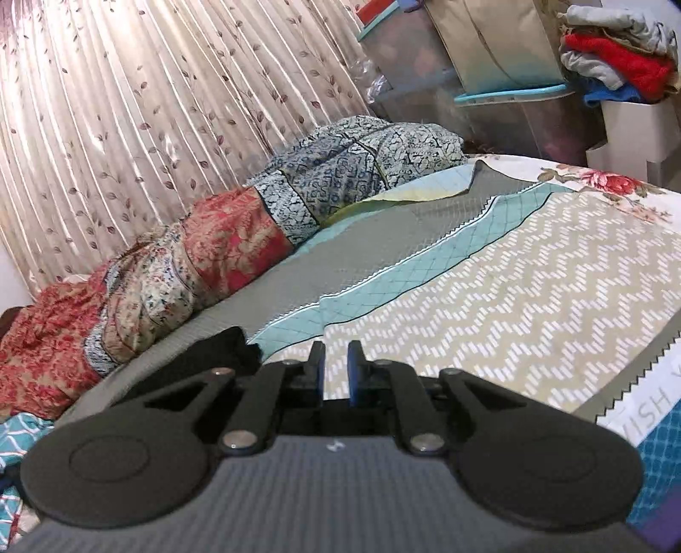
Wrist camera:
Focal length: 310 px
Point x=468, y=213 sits 0.47 metres from the camera.
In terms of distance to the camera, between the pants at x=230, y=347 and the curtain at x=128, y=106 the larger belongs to the curtain.
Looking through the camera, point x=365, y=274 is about 0.48 metres away.
